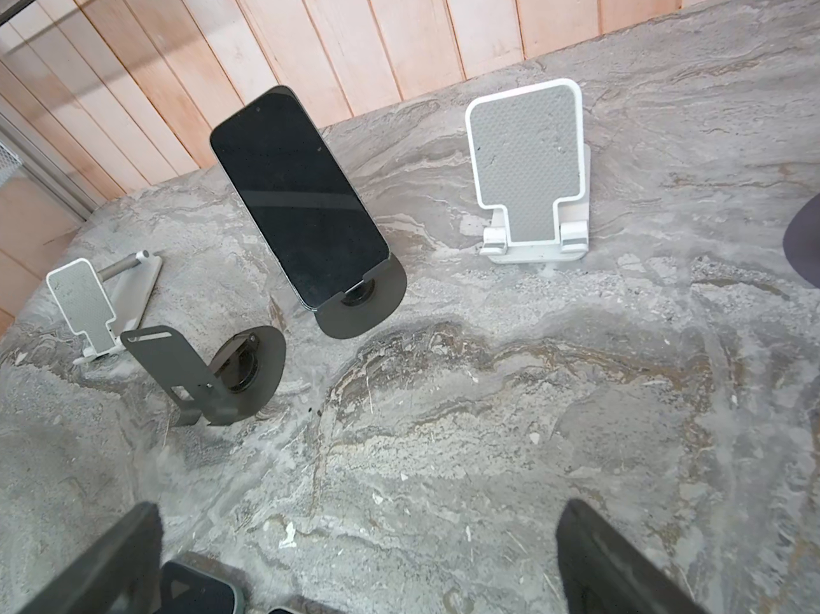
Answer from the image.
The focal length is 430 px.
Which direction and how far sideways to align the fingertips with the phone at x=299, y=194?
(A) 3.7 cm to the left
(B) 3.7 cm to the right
A

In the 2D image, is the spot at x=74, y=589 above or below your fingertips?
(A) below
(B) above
A

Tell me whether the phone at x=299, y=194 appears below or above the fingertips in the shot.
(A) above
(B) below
A

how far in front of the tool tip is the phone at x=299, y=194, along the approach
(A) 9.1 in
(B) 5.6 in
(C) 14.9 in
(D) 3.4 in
A

